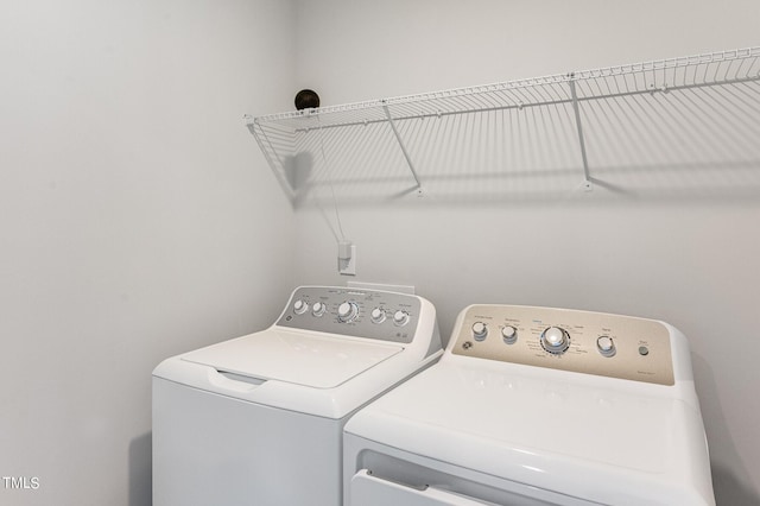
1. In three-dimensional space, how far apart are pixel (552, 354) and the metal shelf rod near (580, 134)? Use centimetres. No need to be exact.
61 centimetres.
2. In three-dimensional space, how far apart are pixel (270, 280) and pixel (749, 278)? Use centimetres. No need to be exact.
144 centimetres.
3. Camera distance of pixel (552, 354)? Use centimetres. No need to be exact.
135 centimetres.
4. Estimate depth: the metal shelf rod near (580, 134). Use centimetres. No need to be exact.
149 centimetres.
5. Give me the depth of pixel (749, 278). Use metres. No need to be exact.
1.38 metres.
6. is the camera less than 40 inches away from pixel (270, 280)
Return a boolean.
False
